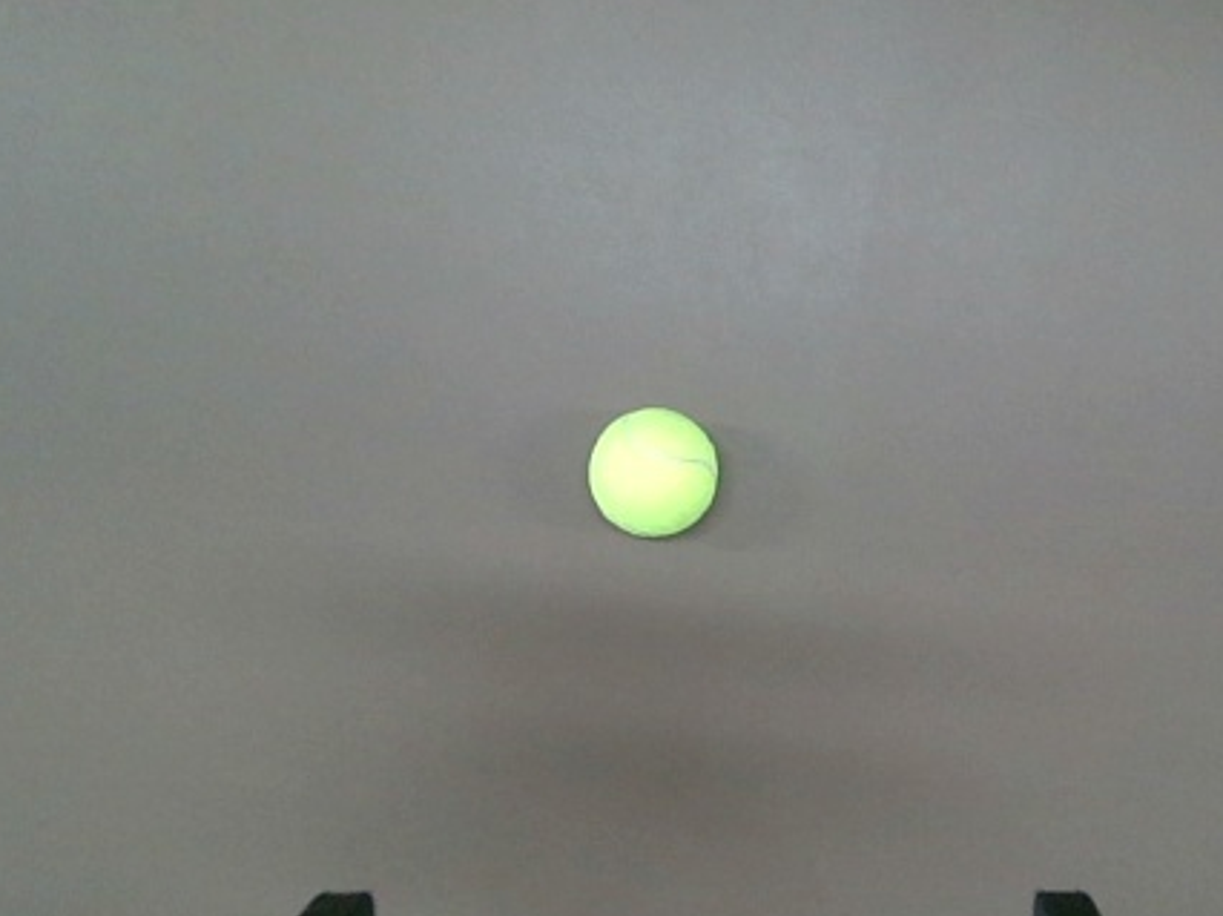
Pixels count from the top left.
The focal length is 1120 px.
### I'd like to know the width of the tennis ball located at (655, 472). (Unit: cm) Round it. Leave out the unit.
7

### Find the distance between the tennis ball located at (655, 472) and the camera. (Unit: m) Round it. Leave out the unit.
0.55

